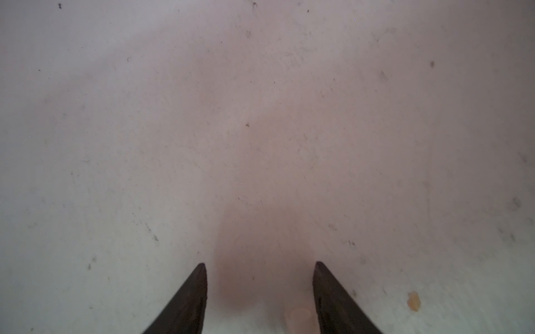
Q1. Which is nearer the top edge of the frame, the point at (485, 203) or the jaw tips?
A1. the point at (485, 203)

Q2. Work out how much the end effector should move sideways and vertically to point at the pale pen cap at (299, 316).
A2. right 0.023 m, down 0.020 m

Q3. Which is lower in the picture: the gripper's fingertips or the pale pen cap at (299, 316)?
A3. the pale pen cap at (299, 316)

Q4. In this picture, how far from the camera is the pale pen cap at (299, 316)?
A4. 0.096 m

